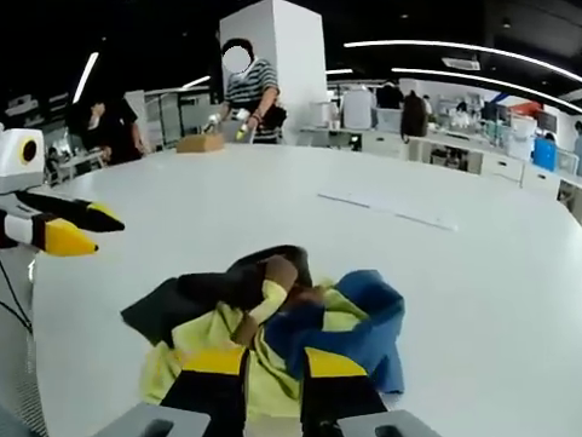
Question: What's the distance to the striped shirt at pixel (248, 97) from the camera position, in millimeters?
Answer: 1658

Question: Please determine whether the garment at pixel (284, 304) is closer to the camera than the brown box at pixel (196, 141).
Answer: yes

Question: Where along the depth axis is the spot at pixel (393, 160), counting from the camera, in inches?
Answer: 36.4

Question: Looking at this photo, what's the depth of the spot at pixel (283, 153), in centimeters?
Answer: 111.3

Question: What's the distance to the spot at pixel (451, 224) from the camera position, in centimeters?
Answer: 40.9

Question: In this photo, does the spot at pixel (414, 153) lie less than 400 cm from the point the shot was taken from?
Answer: yes

